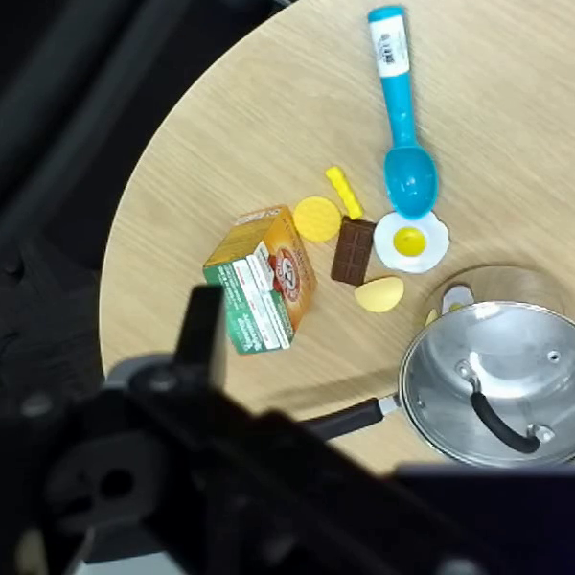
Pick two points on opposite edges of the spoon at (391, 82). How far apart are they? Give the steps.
Actual size ~ 18.1 cm
Edges: (377, 9), (418, 216)
Size in the image = sqrt((418 - 377)**2 + (216 - 9)**2) = 211 px
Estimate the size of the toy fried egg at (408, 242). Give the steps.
Actual size ~ 6.9 cm
Edges: (374, 242), (448, 242)
Size in the image = 448 - 374 = 74 px
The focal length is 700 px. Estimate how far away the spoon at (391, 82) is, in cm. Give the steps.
Distance from the camera = focal length * actual size / size in the image = 700 * 18.1 / 211 = 60.0 cm
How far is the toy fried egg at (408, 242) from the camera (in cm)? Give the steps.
Distance from the camera = focal length * actual size / size in the image = 700 * 6.9 / 74 = 65.3 cm
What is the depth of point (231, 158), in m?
0.675
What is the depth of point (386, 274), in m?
0.684
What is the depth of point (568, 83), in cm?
57.3
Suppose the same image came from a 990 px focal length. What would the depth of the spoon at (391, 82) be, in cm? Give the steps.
Distance from the camera = focal length * actual size / size in the image = 990 * 18.1 / 211 = 84.9 cm
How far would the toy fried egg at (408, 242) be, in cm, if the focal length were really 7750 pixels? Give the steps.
Distance from the camera = focal length * actual size / size in the image = 7750 * 6.9 / 74 = 722.6 cm
